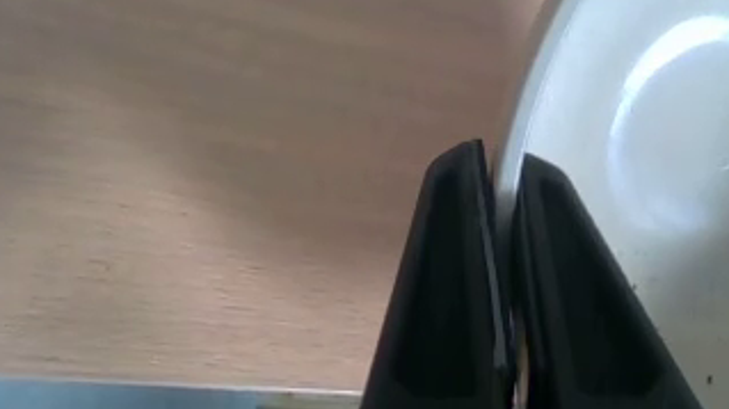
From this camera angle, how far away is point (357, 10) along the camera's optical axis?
19.5 cm

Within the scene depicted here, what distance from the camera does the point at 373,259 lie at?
180 millimetres

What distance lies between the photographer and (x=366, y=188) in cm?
18.3

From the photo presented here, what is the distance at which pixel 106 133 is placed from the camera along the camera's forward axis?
15.6 centimetres

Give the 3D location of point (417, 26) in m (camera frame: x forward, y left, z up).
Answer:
(0.204, -0.015, 0.049)

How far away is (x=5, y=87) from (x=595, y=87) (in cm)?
11.2

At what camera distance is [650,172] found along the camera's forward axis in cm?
15.1

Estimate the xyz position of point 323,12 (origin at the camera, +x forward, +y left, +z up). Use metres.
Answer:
(0.189, 0.010, 0.048)

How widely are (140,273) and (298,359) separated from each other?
38 mm

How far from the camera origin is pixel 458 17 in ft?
0.699

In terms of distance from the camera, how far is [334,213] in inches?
6.98

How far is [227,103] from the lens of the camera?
0.170m

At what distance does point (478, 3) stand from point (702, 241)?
10.0cm

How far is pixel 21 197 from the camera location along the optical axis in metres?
0.145

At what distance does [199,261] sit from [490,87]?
0.326ft

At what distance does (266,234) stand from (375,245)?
0.028 m

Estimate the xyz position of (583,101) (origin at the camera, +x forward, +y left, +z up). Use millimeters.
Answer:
(141, -42, 20)

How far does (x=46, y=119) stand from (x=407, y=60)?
0.090 metres
